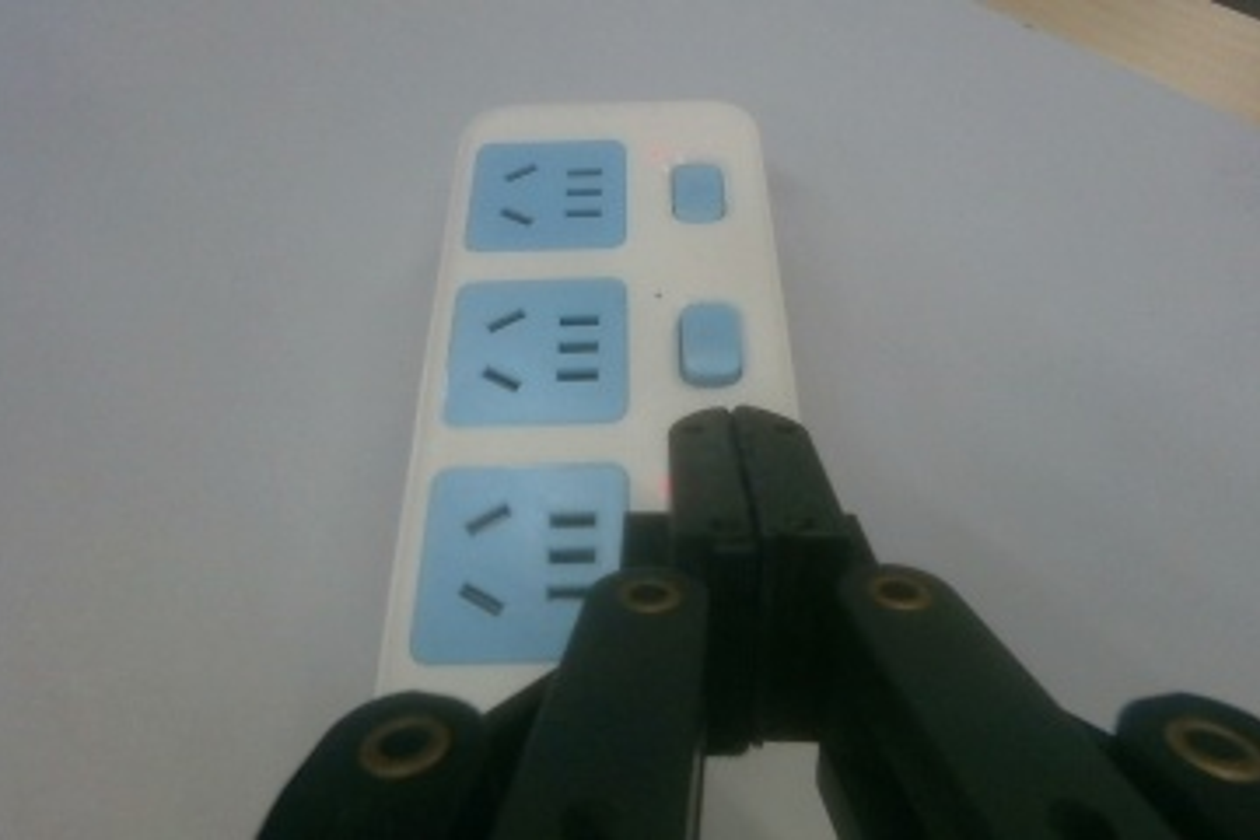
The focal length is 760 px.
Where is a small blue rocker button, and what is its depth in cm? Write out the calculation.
Pixel: (708, 320)
Edge pixels: (680, 344), (740, 344)
Apparent size = 740 - 680 = 60 px
Actual size ≈ 1.1 cm
Depth = focal length × actual size / apparent size = 760 × 1.1 / 60 = 13.9 cm
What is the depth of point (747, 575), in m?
0.079
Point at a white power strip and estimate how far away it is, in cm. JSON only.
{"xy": [610, 327], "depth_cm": 15.0}
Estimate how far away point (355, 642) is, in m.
0.147
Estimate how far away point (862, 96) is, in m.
0.228
